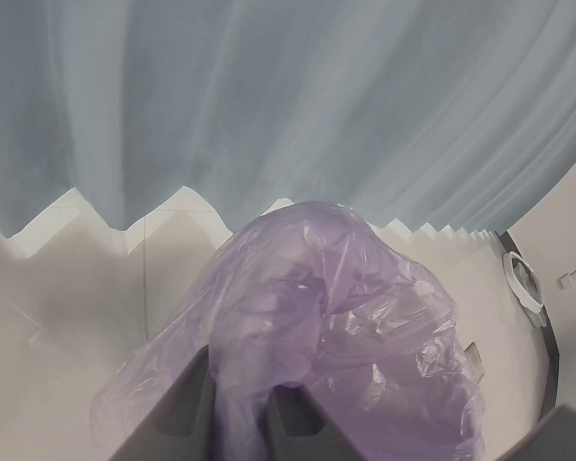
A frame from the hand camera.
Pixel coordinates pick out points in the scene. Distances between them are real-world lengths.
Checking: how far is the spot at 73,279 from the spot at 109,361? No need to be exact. distance from the spot at 73,279 to the spot at 109,361 is roughly 13 cm
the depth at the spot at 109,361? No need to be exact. The spot at 109,361 is at a depth of 23 cm.
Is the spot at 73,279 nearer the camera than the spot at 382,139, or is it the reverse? Of the two, the spot at 73,279 and the spot at 382,139, the one nearest the camera is the spot at 73,279.
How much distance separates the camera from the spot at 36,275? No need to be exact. From the lens, the spot at 36,275 is about 21 cm away.
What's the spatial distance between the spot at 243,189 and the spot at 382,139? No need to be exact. From the spot at 243,189 to the spot at 382,139 it is 25 cm.
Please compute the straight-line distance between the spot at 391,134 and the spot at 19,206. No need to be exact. The vector from the spot at 391,134 to the spot at 19,206 has a length of 58 cm.
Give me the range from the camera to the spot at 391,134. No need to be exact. From the lens, the spot at 391,134 is about 37 cm away.
